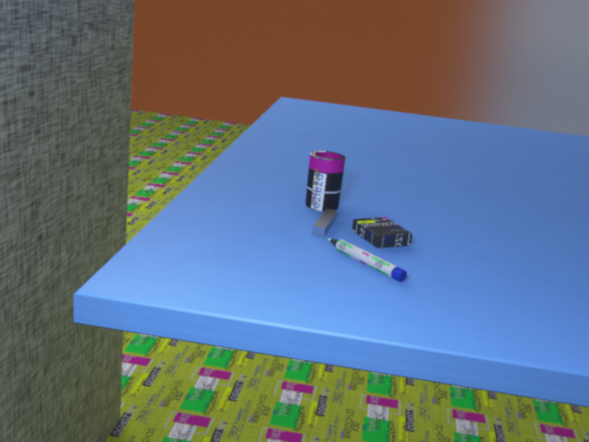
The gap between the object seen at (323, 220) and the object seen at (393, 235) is 2.4 centimeters.
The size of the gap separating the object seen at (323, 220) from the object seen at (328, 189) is 2.2 centimeters.
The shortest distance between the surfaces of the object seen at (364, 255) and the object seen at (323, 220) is 2.1 centimeters.
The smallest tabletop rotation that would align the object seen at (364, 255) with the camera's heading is 41 deg.
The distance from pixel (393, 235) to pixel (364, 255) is 6.9 centimeters.
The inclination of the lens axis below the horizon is 19 deg.
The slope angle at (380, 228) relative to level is 0 deg.
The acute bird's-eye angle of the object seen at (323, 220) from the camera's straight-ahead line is 13 deg.
